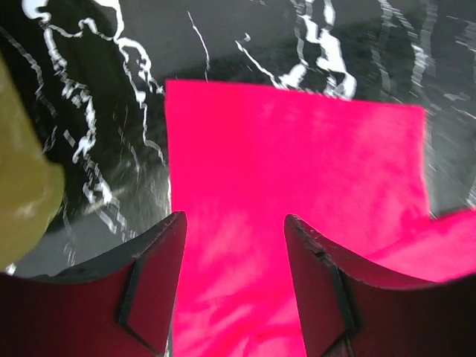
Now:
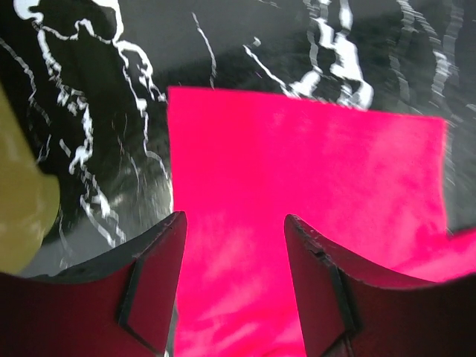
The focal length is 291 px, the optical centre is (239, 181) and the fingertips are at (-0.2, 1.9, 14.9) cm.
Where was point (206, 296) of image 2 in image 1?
[203, 279]
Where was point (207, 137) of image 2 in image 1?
[202, 127]
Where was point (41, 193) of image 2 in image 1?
[46, 181]
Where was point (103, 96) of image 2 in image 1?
[104, 90]
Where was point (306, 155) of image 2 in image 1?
[294, 143]
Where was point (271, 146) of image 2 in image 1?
[261, 134]
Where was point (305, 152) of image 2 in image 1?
[294, 140]
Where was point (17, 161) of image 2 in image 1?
[23, 149]
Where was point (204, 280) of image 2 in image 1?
[200, 263]
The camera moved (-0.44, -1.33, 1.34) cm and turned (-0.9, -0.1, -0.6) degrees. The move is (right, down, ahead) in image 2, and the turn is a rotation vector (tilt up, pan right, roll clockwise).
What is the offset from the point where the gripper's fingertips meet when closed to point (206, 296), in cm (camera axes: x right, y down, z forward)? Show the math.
Same point in image 1: (203, 279)
Lens distortion: small
With the camera's turn undone = (203, 279) rotated by (0.9, 0.1, 0.6) degrees = (203, 274)
Disparity in y = 274 − 296 = -22 px
Pixels from centre = 274 − 181 = 93 px
Depth = (focal length × move down − pixels from centre × move ahead) ÷ disparity = (291 × (-1.33) − 93 × 1.34) ÷ (-22) = (-387.03 − 124.62) ÷ (-22) = -511.65 ÷ (-22) = 23.3 cm
Right of the camera = (x − centre x) × depth ÷ focal length = (206 − 239) × 23.3 ÷ 291 = -2.6 cm
Down from the camera = (y − centre y) × depth ÷ focal length = (296 − 181) × 23.3 ÷ 291 = 9.2 cm
From the fingertips = (right, down, depth) − fingertips = (-2.6, 9.2, 23.3) − (-0.2, 1.9, 14.9) = (-2.4, 7.3, 8.4) cm
Between the fingers? no
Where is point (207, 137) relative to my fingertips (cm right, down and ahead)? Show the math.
Same point in image 1: (202, 127)
Lens distortion: small
With the camera's turn undone = (202, 127) rotated by (0.9, 0.1, 0.6) degrees = (203, 122)
Disparity in y = 122 − 137 = -15 px
Pixels from centre = 122 − 181 = -59 px
Depth = (focal length × move down − pixels from centre × move ahead) ÷ disparity = (291 × (-1.33) − (-59) × 1.34) ÷ (-15) = (-387.03 − (-79.06)) ÷ (-15) = -307.97 ÷ (-15) = 20.5 cm
Right of the camera = (x − centre x) × depth ÷ focal length = (207 − 239) × 20.5 ÷ 291 = -2.3 cm
Down from the camera = (y − centre y) × depth ÷ focal length = (137 − 181) × 20.5 ÷ 291 = -3.1 cm
From the fingertips = (right, down, depth) − fingertips = (-2.3, -3.1, 20.5) − (-0.2, 1.9, 14.9) = (-2.1, -5.0, 5.6) cm
Between the fingers? no
